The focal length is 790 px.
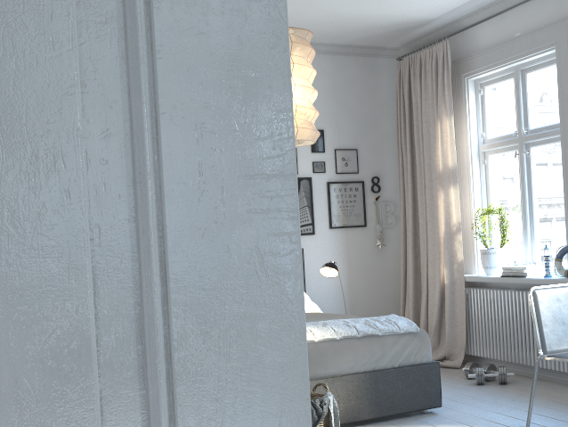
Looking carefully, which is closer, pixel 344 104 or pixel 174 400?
pixel 174 400

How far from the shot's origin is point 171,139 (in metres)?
0.66

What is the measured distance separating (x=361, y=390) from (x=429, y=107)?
9.15ft

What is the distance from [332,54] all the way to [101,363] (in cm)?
665

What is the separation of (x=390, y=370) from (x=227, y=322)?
4140 mm

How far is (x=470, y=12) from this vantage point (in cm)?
615

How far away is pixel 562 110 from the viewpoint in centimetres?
537

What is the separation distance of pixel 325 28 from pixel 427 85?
0.96 metres

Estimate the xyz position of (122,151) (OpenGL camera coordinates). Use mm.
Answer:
(-131, 50, -657)

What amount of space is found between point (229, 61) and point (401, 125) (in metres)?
6.40

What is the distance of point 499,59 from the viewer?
599cm

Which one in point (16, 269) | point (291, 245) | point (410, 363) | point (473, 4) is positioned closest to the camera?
point (16, 269)

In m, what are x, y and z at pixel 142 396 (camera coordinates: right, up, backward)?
(-0.12, -0.15, -0.65)

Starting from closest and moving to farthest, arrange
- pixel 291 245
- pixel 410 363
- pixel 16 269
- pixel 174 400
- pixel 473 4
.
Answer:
pixel 16 269, pixel 174 400, pixel 291 245, pixel 410 363, pixel 473 4

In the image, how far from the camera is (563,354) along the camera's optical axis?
400cm

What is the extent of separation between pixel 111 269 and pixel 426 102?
615cm

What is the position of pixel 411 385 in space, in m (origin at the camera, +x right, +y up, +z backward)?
(0.77, -1.04, -4.72)

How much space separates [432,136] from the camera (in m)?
6.45

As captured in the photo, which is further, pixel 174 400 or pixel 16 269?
pixel 174 400

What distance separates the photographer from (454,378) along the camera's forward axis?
19.3 feet

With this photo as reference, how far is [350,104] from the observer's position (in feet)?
23.4

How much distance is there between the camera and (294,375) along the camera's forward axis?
70cm

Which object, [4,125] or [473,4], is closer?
[4,125]
